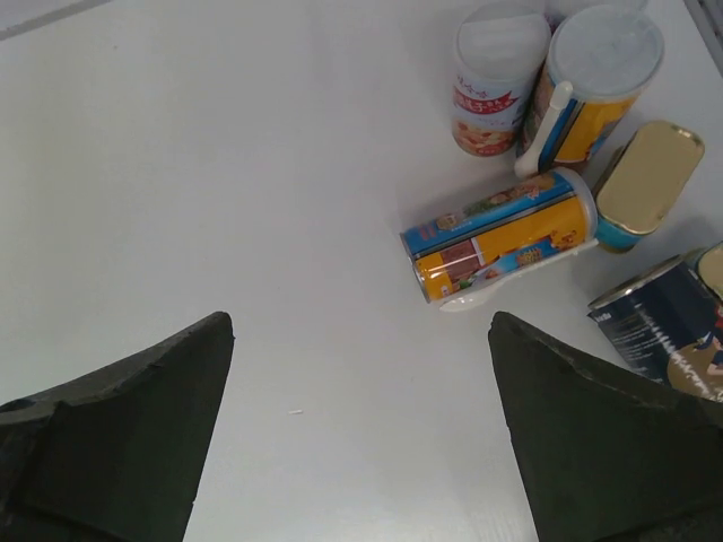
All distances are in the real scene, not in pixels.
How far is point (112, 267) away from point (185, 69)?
235 millimetres

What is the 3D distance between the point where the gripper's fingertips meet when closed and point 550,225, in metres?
0.239

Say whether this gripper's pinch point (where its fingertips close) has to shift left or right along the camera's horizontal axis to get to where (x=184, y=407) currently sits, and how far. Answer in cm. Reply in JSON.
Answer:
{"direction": "left", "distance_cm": 4.3}

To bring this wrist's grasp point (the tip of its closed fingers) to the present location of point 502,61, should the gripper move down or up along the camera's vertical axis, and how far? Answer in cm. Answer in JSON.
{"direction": "up", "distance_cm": 16.2}

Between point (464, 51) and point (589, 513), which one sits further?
point (464, 51)

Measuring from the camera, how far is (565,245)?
342 mm

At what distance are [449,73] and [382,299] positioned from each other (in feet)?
0.779

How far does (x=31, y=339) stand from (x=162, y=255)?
0.165 metres

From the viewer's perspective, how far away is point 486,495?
35.7 cm

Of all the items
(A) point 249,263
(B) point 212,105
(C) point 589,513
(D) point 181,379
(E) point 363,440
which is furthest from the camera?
(B) point 212,105

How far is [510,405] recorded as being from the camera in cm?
12.9

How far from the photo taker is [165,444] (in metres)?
0.099

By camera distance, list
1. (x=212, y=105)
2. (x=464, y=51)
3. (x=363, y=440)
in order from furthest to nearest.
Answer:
(x=212, y=105) > (x=363, y=440) > (x=464, y=51)

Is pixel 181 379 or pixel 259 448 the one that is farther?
pixel 259 448

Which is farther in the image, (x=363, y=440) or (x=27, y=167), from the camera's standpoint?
(x=27, y=167)

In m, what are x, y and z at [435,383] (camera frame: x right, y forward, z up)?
(0.061, 0.382, -0.098)

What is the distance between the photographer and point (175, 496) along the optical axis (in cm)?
10.4

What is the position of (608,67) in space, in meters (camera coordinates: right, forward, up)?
(0.149, 0.268, 0.125)

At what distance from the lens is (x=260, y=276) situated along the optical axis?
1.405 ft

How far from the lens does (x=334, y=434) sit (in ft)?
1.267

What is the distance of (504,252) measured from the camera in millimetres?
337

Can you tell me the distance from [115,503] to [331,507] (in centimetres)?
33.6

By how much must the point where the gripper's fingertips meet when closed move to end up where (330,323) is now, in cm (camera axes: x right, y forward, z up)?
(-3.0, 25.8, -3.2)

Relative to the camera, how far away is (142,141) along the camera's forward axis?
484mm

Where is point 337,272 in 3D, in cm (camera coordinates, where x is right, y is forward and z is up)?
(-2.6, 41.7, -0.2)

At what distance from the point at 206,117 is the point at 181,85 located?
5.6 centimetres

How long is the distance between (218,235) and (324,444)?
0.227 metres
